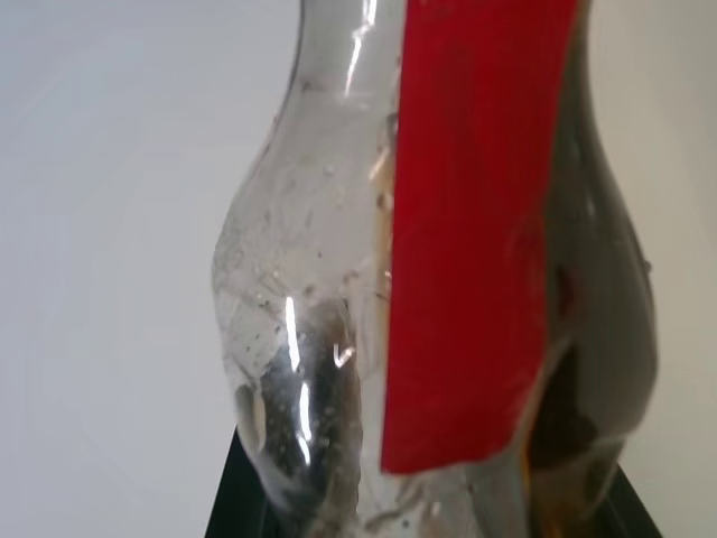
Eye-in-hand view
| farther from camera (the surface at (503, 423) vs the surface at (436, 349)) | the surface at (436, 349) |
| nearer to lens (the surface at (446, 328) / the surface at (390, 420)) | the surface at (390, 420) |
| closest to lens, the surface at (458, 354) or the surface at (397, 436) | the surface at (397, 436) |
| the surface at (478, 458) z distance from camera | 2.9 inches |
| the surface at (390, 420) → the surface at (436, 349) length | 1.4 inches |
